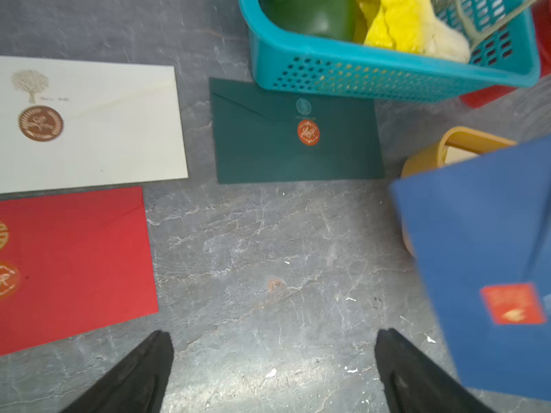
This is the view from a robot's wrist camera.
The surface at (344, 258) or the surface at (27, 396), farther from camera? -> the surface at (344, 258)
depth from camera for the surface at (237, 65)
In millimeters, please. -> ~262 mm
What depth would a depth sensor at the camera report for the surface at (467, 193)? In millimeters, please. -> ~174 mm
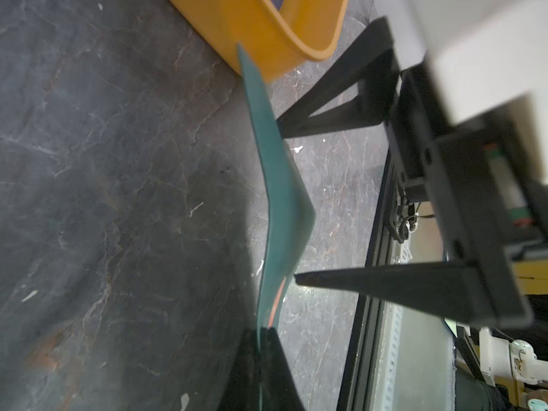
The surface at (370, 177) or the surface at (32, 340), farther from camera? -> the surface at (370, 177)
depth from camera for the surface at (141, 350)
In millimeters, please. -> ~125 mm
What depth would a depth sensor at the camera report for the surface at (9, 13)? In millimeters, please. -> ~99 mm
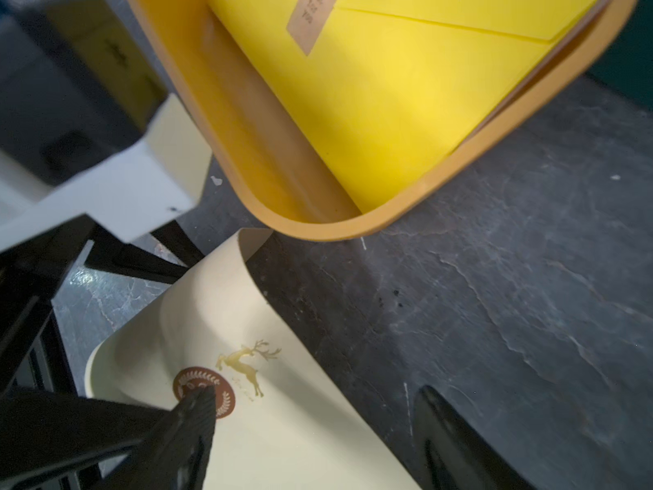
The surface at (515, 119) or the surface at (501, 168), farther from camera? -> the surface at (501, 168)
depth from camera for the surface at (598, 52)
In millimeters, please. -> ~90 mm
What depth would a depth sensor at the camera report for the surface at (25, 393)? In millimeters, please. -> ~87 mm
